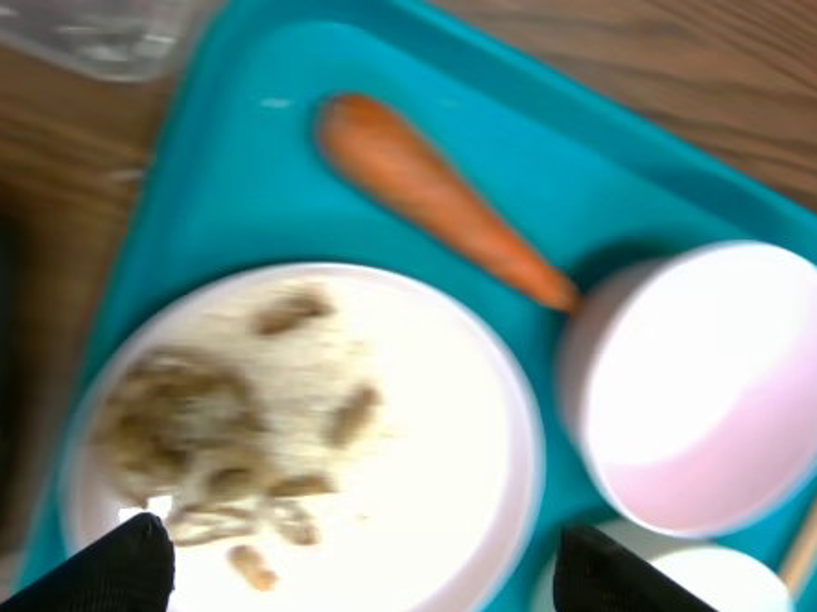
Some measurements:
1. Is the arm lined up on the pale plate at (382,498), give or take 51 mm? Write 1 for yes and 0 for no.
0
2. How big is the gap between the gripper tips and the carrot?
Approx. 147 mm
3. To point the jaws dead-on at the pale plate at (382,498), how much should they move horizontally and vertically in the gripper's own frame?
Right: 8 mm, then down: 104 mm
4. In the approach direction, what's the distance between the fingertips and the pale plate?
Approx. 128 mm
